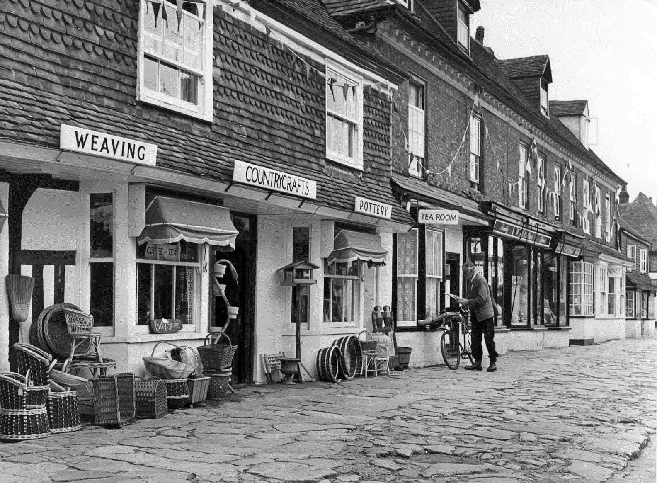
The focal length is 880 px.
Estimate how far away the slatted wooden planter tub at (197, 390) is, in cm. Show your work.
Edge pixels: (196, 375), (196, 404)
Physical size ≈ 31.9 cm
Size in pixels = 404 - 375 = 29 px
Distance = focal length * physical size / size in pixels = 880 * 31.9 / 29 = 968.0 cm
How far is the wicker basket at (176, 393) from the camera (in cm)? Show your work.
Edge pixels: (176, 379), (176, 408)
Physical size ≈ 31.8 cm
Size in pixels = 408 - 379 = 29 px
Distance = focal length * physical size / size in pixels = 880 * 31.8 / 29 = 965.0 cm
